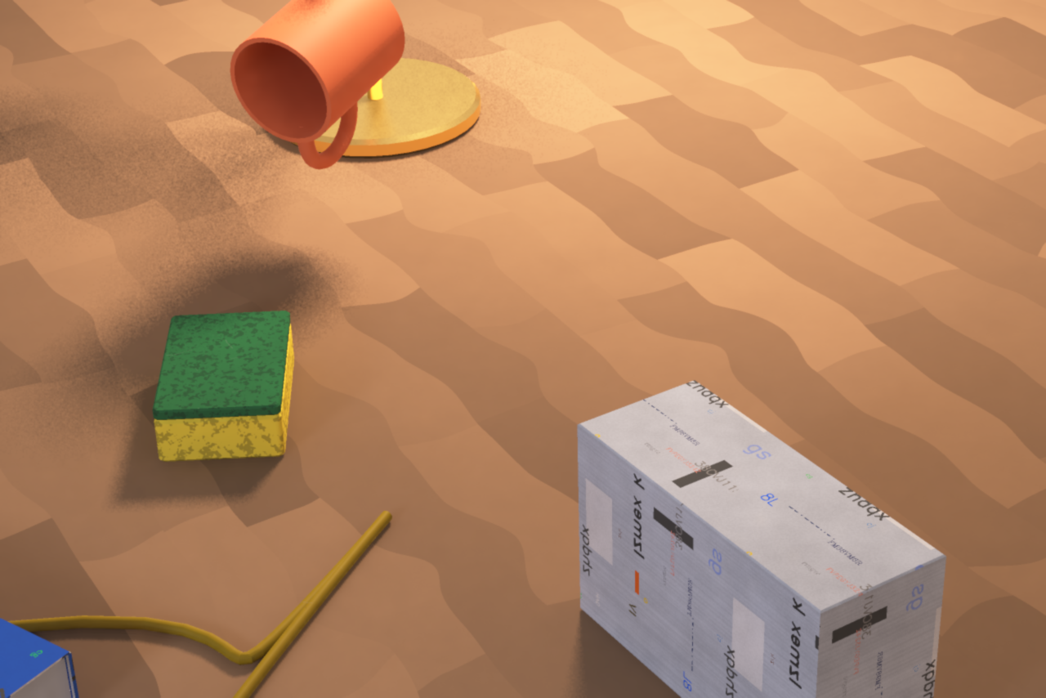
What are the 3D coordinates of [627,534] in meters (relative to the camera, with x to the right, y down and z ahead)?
(0.045, 0.081, 0.916)

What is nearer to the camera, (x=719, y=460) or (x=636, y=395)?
(x=719, y=460)

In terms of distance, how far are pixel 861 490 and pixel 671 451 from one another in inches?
7.31

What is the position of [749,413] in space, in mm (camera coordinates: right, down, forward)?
(120, 34, 1118)

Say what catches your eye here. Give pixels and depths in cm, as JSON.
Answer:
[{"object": "box", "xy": [747, 561], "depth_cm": 83.8}]

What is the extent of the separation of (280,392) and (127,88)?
0.502 m

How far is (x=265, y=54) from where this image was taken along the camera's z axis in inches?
49.07

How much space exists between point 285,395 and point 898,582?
0.402m

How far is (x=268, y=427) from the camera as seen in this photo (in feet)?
3.553

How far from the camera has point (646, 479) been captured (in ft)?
2.911

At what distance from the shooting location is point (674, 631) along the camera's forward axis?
906mm

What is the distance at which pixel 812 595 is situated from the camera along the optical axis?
0.814m

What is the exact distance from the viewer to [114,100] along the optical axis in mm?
1498

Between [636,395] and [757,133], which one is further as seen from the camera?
[757,133]

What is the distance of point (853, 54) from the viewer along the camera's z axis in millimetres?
1535

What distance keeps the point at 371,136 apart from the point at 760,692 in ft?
2.099

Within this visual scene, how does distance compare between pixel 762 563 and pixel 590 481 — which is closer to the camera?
pixel 762 563

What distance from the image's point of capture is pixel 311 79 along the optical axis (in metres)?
1.270
